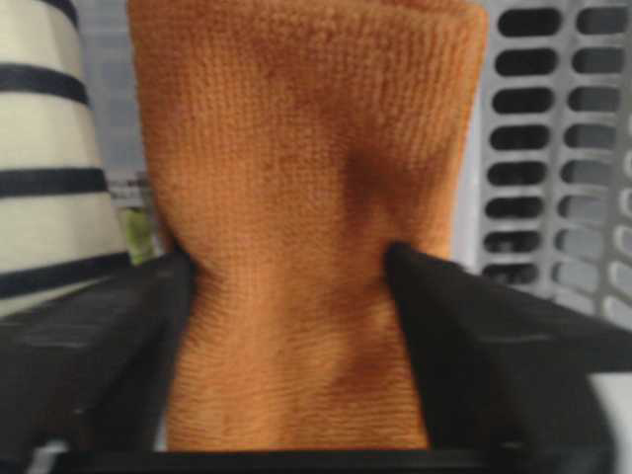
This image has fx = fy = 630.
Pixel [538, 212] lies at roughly 257 millimeters from the camera.
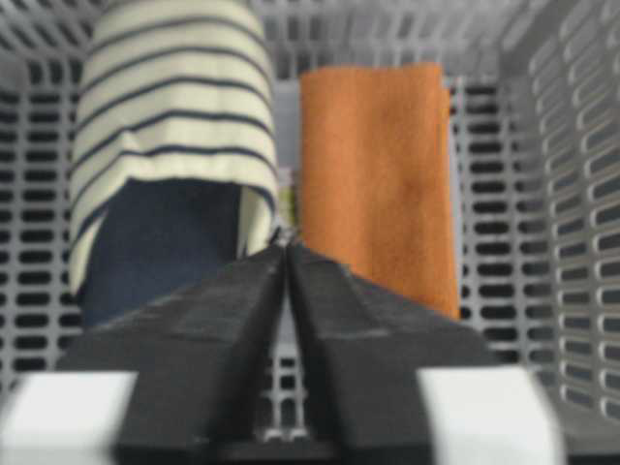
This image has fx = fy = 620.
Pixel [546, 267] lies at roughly 411 millimeters from the camera.
